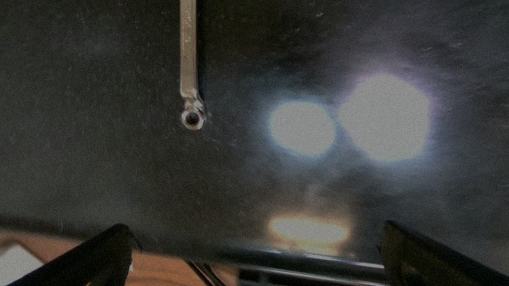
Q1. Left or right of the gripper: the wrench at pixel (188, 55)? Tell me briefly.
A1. Left, no doubt.

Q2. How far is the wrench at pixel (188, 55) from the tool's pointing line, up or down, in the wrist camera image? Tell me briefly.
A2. Approximately 4.6cm up.

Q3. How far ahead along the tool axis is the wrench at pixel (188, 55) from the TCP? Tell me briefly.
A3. Around 14.4cm to go.

